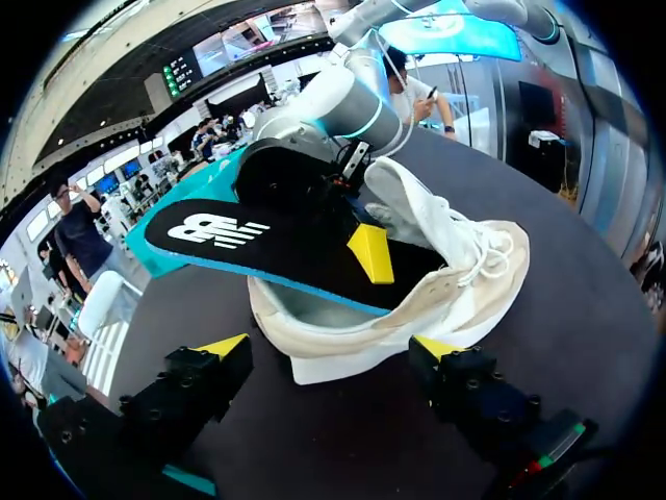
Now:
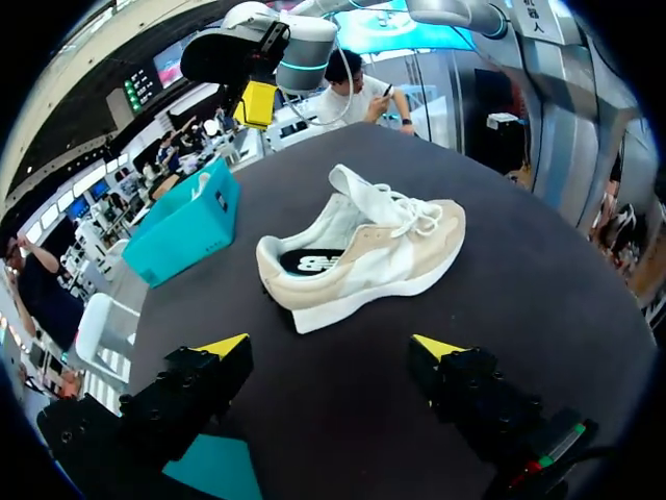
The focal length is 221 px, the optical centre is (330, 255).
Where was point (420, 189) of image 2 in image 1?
[472, 204]
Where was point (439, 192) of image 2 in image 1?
[494, 210]
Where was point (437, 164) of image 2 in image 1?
[489, 175]
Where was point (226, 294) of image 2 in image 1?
[224, 303]
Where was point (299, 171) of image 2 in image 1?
hidden
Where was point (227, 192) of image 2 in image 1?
hidden
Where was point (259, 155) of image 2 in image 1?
hidden
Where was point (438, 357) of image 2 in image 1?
on the gripper
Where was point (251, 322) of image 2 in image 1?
hidden
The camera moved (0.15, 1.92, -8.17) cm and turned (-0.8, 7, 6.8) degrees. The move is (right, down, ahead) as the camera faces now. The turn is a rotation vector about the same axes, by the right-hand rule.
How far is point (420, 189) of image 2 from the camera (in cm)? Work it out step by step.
In image 1: (472, 204)
Lens distortion: too large to triangulate
Estimated depth ≈ 41.8 cm
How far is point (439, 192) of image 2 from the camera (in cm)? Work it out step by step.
In image 1: (494, 210)
Lens distortion: too large to triangulate
Estimated depth ≈ 39.4 cm
